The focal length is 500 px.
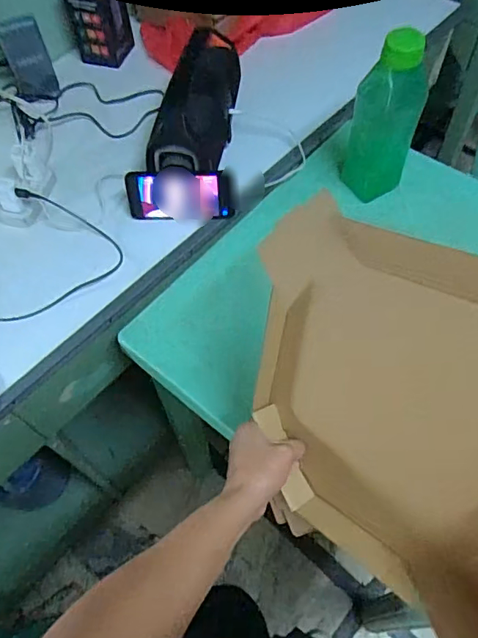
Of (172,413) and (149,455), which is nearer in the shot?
(172,413)

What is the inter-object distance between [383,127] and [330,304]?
0.392 meters

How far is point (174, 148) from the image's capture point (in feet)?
2.505

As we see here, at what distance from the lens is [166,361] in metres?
0.712

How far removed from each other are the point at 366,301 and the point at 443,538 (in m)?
0.216

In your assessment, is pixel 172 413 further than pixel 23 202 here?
Yes

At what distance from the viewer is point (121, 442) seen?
126.4 centimetres

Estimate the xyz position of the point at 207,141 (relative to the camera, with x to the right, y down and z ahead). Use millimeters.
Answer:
(-50, -279, 792)

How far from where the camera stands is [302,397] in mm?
511

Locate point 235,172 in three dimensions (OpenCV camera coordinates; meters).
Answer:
(-0.006, -0.245, 0.841)

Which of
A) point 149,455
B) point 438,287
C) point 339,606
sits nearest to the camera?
point 438,287

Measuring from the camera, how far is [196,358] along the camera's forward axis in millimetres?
721

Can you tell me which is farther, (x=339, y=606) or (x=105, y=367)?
(x=339, y=606)

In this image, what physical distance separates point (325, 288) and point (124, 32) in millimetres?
823

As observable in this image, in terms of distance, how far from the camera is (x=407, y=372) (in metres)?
0.438

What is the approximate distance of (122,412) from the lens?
49.71 inches

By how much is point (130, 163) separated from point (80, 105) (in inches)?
6.86

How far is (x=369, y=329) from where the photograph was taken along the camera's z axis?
45.2 centimetres

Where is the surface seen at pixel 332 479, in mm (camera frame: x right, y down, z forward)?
(95, 163, 507)

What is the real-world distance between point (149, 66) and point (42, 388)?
686 mm

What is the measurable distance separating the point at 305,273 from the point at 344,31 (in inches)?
34.20

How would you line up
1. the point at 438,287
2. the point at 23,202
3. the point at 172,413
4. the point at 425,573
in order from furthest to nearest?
the point at 172,413
the point at 23,202
the point at 425,573
the point at 438,287

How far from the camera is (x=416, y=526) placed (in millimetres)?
451
